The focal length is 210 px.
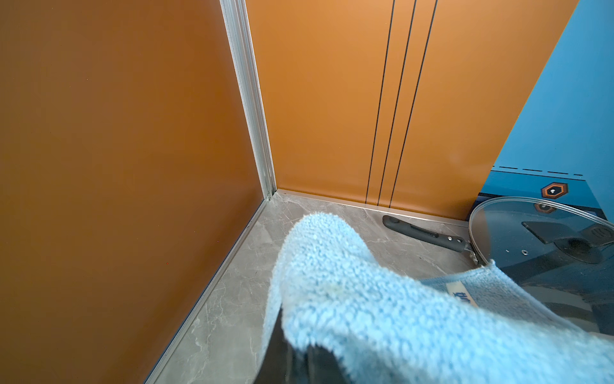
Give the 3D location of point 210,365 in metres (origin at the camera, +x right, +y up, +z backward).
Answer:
(-0.164, -0.305, -0.395)

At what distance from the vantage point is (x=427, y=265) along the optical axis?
0.51 meters

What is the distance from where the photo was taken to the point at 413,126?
523 mm

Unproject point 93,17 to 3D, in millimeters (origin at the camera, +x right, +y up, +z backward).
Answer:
(-263, 204, -273)

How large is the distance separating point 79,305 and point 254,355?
0.28 meters

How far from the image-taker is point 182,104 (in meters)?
0.41

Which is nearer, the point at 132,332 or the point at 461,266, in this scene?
the point at 132,332

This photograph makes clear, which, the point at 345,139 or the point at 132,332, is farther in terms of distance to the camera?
the point at 345,139

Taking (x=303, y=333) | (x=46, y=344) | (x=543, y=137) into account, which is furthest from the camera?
(x=543, y=137)

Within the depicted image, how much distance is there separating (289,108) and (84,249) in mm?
499

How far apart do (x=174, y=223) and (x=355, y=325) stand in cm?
46.4

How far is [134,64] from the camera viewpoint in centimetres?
32.6

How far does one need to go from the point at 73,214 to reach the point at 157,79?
0.23 metres

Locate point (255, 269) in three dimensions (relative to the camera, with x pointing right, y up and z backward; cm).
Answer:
(-11.0, -18.9, -53.4)

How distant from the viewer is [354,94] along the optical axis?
1.725ft

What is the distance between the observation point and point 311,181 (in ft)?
2.40

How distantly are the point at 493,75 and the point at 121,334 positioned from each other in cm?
81.8

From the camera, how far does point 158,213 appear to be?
40.2cm

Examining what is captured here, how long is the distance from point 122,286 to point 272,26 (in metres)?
0.57

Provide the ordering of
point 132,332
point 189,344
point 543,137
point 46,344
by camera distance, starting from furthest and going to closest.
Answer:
point 543,137, point 189,344, point 132,332, point 46,344

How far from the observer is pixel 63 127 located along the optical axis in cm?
26.3

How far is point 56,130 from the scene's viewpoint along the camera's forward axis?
10.13 inches

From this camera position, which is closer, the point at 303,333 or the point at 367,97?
the point at 303,333
